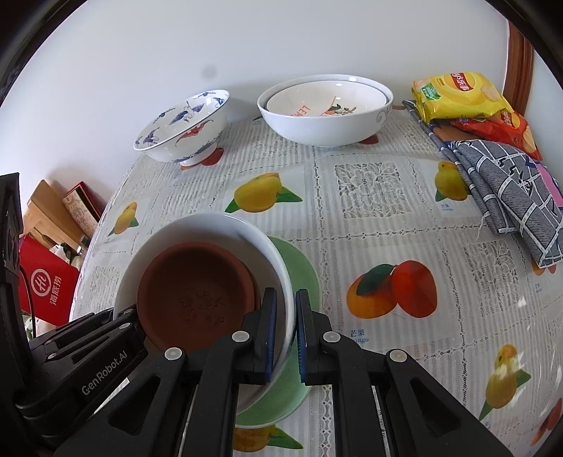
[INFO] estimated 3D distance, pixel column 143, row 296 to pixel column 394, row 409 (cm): 13.8
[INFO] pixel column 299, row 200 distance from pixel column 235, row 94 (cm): 29.6
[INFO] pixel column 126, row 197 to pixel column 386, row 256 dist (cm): 44.2
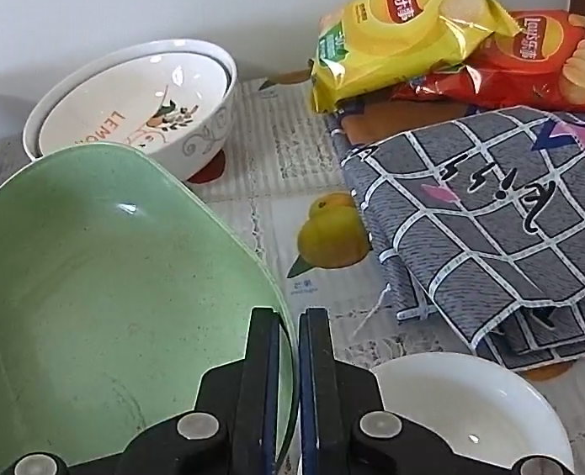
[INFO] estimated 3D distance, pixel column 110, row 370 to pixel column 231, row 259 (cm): 5.8
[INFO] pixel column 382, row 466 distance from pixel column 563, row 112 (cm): 39.6
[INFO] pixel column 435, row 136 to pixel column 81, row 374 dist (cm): 29.3
